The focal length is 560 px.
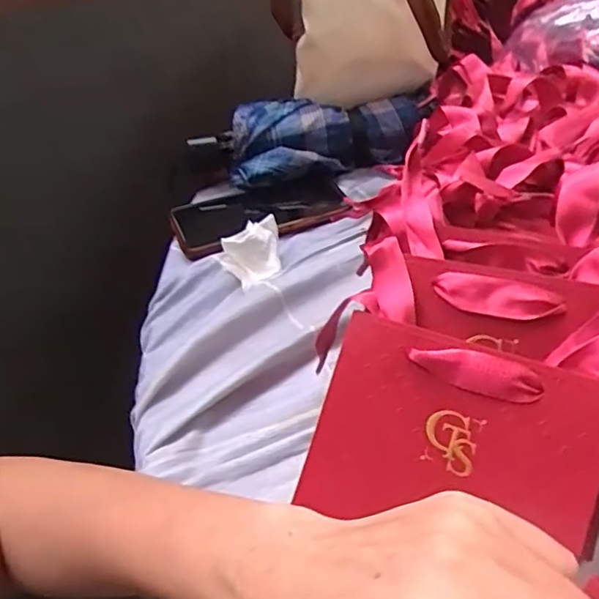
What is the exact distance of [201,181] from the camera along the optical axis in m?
0.612

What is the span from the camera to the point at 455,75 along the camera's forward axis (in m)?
0.524

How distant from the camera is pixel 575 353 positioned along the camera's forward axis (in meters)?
0.274

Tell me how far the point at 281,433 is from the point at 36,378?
82.7 cm

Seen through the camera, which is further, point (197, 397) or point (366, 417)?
point (197, 397)

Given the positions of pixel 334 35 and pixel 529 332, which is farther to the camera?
pixel 334 35

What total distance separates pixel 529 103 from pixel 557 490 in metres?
0.347

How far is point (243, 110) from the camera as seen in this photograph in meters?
0.558

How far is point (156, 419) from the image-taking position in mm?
367

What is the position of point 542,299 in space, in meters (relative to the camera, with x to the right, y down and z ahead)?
(0.125, 0.000, 0.288)

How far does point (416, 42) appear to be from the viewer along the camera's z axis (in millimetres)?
551

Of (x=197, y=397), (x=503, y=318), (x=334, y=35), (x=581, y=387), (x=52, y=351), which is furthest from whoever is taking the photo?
(x=52, y=351)

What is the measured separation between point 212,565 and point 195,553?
0.42 inches

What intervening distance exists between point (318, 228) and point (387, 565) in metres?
0.387

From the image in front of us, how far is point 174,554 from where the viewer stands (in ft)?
0.704

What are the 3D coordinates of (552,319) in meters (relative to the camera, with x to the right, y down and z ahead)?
(0.129, 0.010, 0.287)

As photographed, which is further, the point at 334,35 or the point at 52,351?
the point at 52,351

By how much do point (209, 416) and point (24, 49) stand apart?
664 mm

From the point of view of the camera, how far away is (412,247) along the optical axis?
32.2cm

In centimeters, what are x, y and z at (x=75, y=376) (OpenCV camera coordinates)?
(-41.4, 14.2, 103.9)

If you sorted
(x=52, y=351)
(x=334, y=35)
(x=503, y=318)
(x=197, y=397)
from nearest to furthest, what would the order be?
(x=503, y=318), (x=197, y=397), (x=334, y=35), (x=52, y=351)

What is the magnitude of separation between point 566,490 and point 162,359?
26.6 centimetres

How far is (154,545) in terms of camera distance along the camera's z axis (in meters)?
0.223
